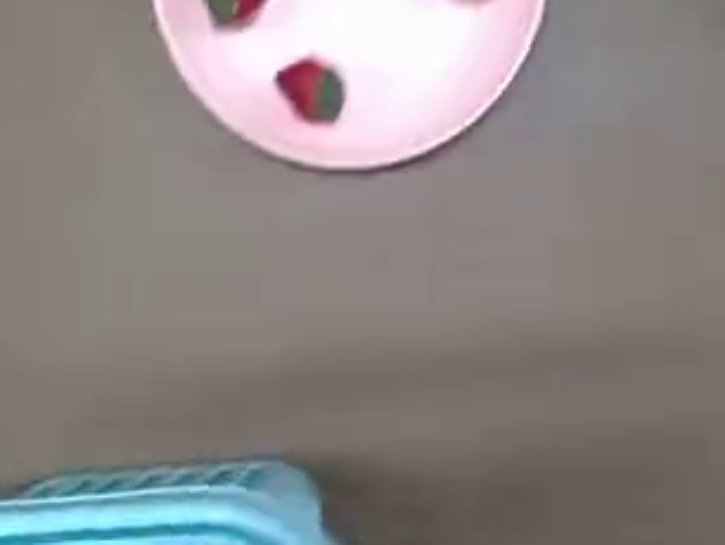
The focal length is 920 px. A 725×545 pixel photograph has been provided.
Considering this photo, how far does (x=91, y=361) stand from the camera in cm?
52.8

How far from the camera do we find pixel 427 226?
511 mm

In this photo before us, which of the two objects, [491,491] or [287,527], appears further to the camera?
[491,491]

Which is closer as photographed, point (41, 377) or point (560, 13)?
point (560, 13)

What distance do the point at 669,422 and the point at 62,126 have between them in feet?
1.23

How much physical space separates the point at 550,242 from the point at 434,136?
3.44 inches

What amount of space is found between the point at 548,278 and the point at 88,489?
11.01 inches

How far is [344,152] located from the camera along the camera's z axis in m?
0.50

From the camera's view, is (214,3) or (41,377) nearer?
(214,3)

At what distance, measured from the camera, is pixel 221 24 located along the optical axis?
1.624 feet

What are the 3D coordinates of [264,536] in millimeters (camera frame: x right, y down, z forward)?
(-38, 101, 343)

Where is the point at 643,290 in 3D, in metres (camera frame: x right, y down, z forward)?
(0.157, 0.010, 0.507)

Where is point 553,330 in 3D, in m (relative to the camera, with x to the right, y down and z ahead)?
(0.107, 0.033, 0.512)

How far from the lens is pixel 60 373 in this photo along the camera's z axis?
1.737 ft

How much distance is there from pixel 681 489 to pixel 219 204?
310 mm

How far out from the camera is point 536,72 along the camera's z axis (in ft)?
1.64

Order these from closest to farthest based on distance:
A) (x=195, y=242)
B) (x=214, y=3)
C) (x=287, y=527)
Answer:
(x=287, y=527)
(x=214, y=3)
(x=195, y=242)

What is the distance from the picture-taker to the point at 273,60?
50.0 centimetres

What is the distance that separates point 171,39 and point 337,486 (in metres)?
0.26

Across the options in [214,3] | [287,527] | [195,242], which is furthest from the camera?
[195,242]

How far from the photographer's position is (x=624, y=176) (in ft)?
1.65

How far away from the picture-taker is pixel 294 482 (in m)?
0.50

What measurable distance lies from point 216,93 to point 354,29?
0.08 meters
